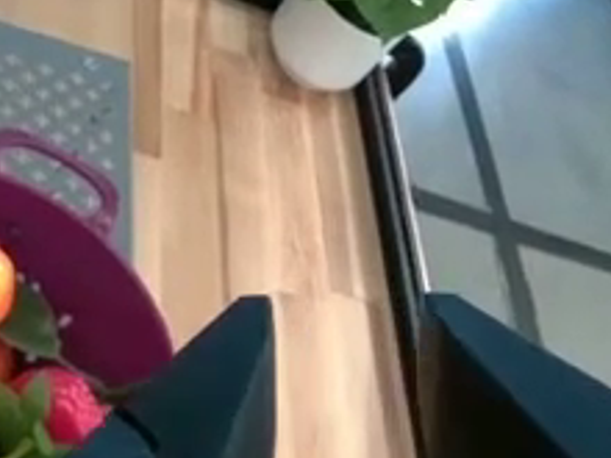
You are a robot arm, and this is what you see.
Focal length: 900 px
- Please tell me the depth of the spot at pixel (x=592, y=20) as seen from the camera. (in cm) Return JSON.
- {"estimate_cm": 351.2}
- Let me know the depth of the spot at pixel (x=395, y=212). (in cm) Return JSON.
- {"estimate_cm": 72.1}
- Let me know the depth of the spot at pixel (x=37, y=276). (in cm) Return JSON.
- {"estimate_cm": 31.2}
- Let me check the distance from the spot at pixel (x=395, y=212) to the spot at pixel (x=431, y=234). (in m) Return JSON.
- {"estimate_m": 1.532}
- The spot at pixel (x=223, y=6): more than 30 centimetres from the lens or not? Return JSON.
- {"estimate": true}
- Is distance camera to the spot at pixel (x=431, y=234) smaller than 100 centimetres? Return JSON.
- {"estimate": false}
